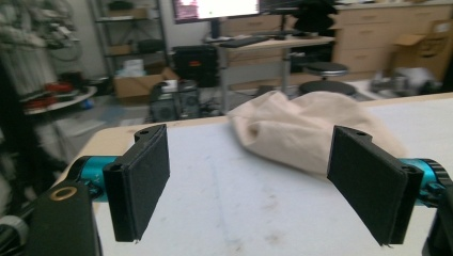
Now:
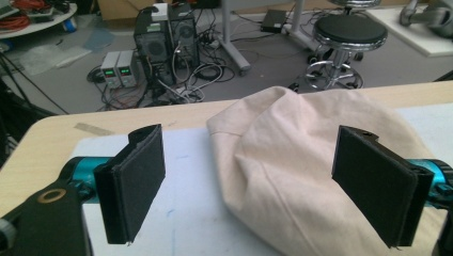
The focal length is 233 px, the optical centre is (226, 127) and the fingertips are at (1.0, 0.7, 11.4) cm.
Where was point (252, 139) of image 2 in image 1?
[259, 115]
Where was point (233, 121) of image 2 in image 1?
[244, 111]
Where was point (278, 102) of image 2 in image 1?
[273, 96]
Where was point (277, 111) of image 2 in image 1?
[273, 100]
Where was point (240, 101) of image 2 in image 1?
[248, 102]
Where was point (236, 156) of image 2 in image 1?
[249, 125]
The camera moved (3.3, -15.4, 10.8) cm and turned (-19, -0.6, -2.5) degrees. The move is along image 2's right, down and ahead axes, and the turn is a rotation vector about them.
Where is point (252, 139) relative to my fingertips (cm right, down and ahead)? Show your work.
In image 1: (259, 115)
Lens distortion: small
With the camera's turn undone = (259, 115) rotated by (19, 0.6, 2.5) degrees = (266, 35)
Disparity in y = 35 - 139 = -104 px
Pixels from centre = 35 - 127 = -92 px
Depth = (focal length × move down - pixels from centre × move ahead) / disparity = (233 × (-15.4) - (-92) × 10.8) / (-104) = (-3588.2 - (-993.6)) / (-104) = -2594.6 / (-104) = 24.9 cm
Right of the camera = (x - centre x) × depth / focal length = (252 - 226) × 24.9 / 233 = 2.8 cm
Down from the camera = (y - centre y) × depth / focal length = (139 - 127) × 24.9 / 233 = 1.3 cm
Offset = (right, down, depth) - fingertips = (2.8, 1.3, 24.9) - (1.0, 0.7, 11.4) = (1.8, 0.6, 13.5) cm
Between the fingers? no
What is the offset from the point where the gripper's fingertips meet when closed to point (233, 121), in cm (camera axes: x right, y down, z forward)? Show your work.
In image 1: (244, 111)
Lens distortion: small
With the camera's turn undone = (244, 111) rotated by (19, 0.6, 2.5) degrees = (251, 29)
Disparity in y = 29 - 121 = -92 px
Pixels from centre = 29 - 127 = -98 px
Depth = (focal length × move down - pixels from centre × move ahead) / disparity = (233 × (-15.4) - (-98) × 10.8) / (-92) = (-3588.2 - (-1058.4)) / (-92) = -2529.8 / (-92) = 27.5 cm
Right of the camera = (x - centre x) × depth / focal length = (233 - 226) × 27.5 / 233 = 0.8 cm
Down from the camera = (y - centre y) × depth / focal length = (121 - 127) × 27.5 / 233 = -0.7 cm
Offset = (right, down, depth) - fingertips = (0.8, -0.7, 27.5) - (1.0, 0.7, 11.4) = (-0.2, -1.4, 16.1) cm
Between the fingers? no
